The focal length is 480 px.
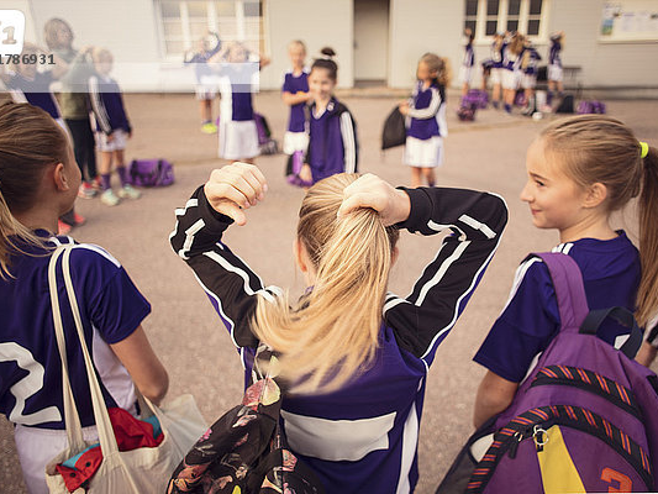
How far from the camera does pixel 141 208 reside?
5.44m

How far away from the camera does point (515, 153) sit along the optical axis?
7.76m

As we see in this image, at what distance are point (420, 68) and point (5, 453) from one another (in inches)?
183

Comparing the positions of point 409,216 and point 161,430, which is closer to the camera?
point 409,216

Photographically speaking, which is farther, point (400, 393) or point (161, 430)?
point (161, 430)

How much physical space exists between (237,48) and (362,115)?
6033 millimetres

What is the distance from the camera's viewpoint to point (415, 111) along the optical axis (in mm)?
5200

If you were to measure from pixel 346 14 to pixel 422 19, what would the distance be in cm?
228

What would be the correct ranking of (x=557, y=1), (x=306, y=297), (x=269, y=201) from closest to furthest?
1. (x=306, y=297)
2. (x=269, y=201)
3. (x=557, y=1)

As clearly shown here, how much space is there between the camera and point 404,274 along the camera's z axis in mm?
3932

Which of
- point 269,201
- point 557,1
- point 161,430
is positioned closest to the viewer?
point 161,430

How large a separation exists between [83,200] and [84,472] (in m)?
5.17

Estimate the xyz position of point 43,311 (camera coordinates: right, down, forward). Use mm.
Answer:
(-733, 167, 1232)

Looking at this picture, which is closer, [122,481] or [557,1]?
[122,481]

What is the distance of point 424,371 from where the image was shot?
106cm

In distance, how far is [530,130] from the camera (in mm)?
9609

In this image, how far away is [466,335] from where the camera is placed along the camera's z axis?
3.20 meters

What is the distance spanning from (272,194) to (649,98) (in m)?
12.7

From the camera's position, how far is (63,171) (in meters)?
1.39

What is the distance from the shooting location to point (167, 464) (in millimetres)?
1239

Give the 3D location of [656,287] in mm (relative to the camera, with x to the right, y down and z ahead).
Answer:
(992, 122, 1432)

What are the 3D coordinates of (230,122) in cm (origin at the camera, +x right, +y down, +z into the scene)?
(-118, -148, 570)

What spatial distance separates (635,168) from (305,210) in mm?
1082
